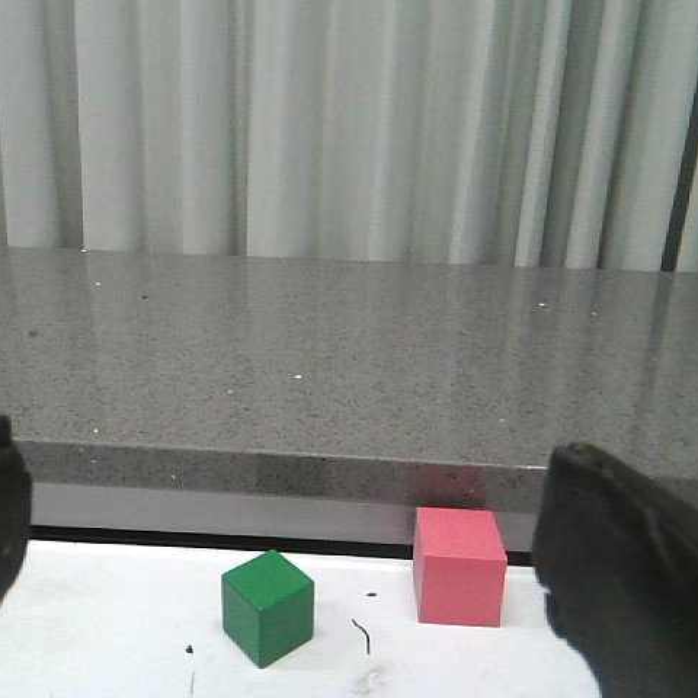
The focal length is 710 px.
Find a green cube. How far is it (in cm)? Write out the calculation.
Position in the image: (265, 592)
Opposite edges: (226, 631), (310, 580)
Apparent span = sqrt((310 - 226)^2 + (631 - 580)^2) = 98 px
Real span: about 7.3 cm
Depth = focal length * real span / apparent span = 710 * 7.3 / 98 = 52.9 cm
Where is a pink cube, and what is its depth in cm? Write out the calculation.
Position in the image: (460, 556)
Opposite edges: (414, 564), (505, 569)
Apparent span = sqrt((505 - 414)^2 + (569 - 564)^2) = 91 px
Real span: about 6.5 cm
Depth = focal length * real span / apparent span = 710 * 6.5 / 91 = 50.7 cm
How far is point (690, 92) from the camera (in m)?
1.054
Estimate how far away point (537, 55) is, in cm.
106.6
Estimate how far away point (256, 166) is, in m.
1.155
